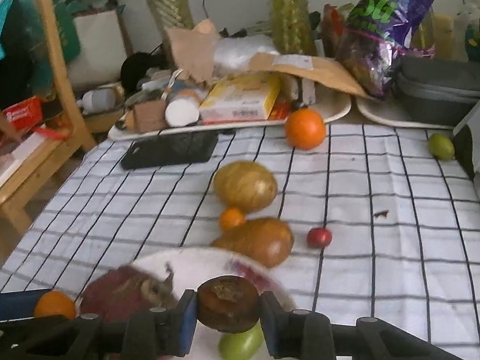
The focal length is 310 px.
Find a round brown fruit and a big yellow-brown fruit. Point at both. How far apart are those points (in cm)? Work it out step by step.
Round brown fruit: pixel (227, 298), depth ≈ 12.5 cm
Big yellow-brown fruit: pixel (245, 185), depth ≈ 29.3 cm
Difference across the image ≈ 6.8 cm
Depth difference = 29.3 - 12.5 = 16.8 cm
Distance = √(difference across the image² + depth difference²) = √(6.8² + 16.8²) = 18.1 cm
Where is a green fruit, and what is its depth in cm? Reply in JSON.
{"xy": [440, 146], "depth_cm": 30.0}
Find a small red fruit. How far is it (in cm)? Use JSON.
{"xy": [319, 238], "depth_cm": 26.0}
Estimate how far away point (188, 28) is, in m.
0.529
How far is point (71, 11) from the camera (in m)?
0.773
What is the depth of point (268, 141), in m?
0.412
